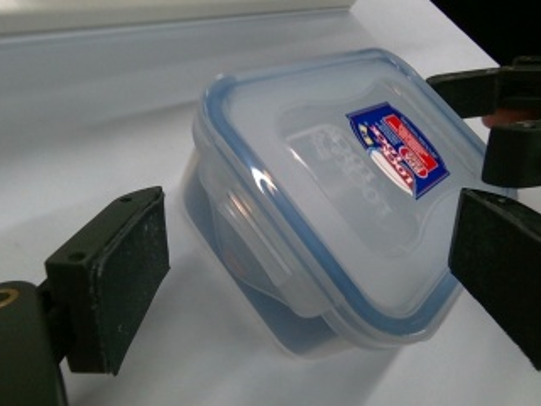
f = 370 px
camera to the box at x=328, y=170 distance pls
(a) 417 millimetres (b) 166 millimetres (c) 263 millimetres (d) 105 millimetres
(d) 105 millimetres
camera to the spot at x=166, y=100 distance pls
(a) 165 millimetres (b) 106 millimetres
(a) 165 millimetres
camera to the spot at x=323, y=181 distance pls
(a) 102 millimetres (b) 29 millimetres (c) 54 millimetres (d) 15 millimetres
(a) 102 millimetres
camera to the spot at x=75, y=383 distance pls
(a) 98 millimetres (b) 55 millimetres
(a) 98 millimetres
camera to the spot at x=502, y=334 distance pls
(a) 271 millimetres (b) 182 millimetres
(b) 182 millimetres
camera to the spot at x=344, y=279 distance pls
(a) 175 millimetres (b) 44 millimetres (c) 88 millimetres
(c) 88 millimetres
